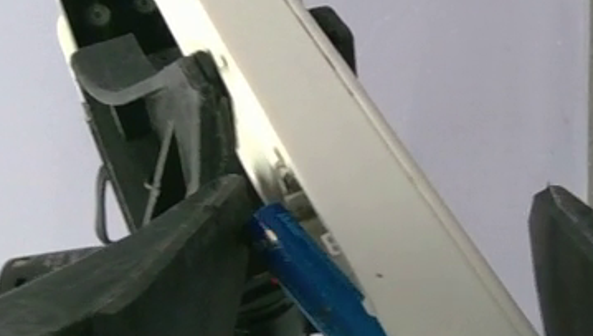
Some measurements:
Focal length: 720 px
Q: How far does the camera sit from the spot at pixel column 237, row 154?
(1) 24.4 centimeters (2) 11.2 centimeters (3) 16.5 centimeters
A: (3)
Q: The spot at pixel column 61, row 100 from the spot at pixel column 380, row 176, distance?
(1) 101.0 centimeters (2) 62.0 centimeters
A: (2)
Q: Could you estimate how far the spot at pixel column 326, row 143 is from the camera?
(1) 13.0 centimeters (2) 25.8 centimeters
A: (1)
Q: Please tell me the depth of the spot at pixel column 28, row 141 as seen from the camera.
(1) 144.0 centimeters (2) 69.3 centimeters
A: (2)
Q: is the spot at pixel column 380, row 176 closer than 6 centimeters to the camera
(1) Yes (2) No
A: (2)
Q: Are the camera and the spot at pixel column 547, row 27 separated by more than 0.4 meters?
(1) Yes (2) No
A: (1)
